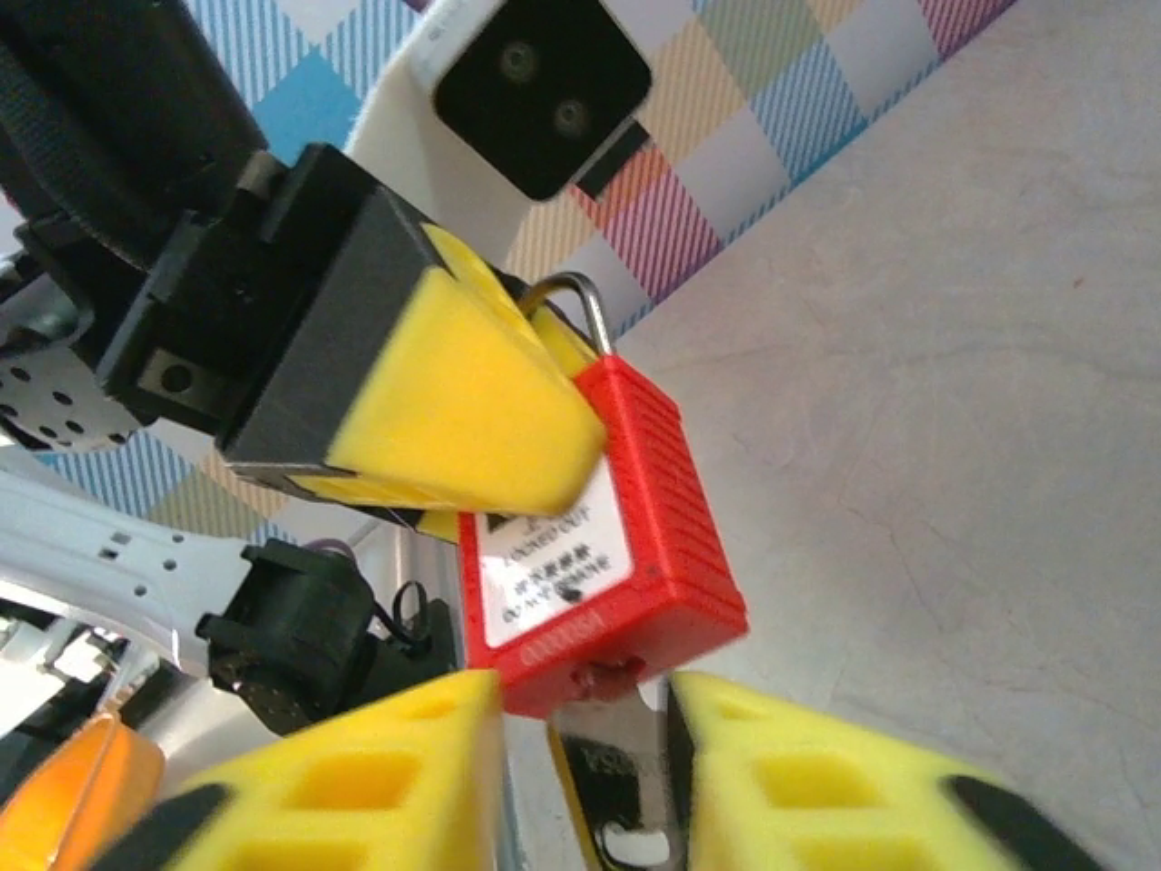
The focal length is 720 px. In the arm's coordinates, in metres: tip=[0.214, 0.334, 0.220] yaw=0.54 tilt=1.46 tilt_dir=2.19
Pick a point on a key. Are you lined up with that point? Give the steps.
Key: pixel (626, 770)
Going straight down, the gripper lands at: (604, 724)
Offset right in the image ≈ 0.000 m
Offset up in the image ≈ -0.004 m
Image right, in the arm's axes = (cos(yaw), sin(yaw)) = (cos(0.54), sin(0.54)) = (0.858, 0.514)
Image up, in the arm's axes = (-sin(yaw), cos(yaw)) = (-0.514, 0.858)
Move = offset right × image right + offset up × image up = 0.000 × (0.858, 0.514) + (-0.004) × (-0.514, 0.858) = (0.002, -0.003) m
New position = tip + move = (0.214, 0.334) + (0.002, -0.003) = (0.216, 0.331) m
Length of the move = √(0.002² + (-0.003)²) = 0.004 m
Lined up (within 0.02 m)? 0.004 < 0.02, so yes
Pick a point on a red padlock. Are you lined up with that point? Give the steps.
Red padlock: pixel (610, 501)
Going straight down, the gripper lands at: (604, 724)
Offset right in the image ≈ 0.013 m
Offset up in the image ≈ 0.020 m
Image right, in the arm's axes = (cos(yaw), sin(yaw)) = (cos(0.54), sin(0.54)) = (0.858, 0.514)
Image up, in the arm's axes = (-sin(yaw), cos(yaw)) = (-0.514, 0.858)
Move = offset right × image right + offset up × image up = 0.013 × (0.858, 0.514) + 0.020 × (-0.514, 0.858) = (0.001, 0.024) m
New position = tip + move = (0.214, 0.334) + (0.001, 0.024) = (0.215, 0.358) m
Length of the move = √(0.001² + 0.024²) = 0.024 m
Lined up (within 0.02 m)? 0.024 ≥ 0.02, so no
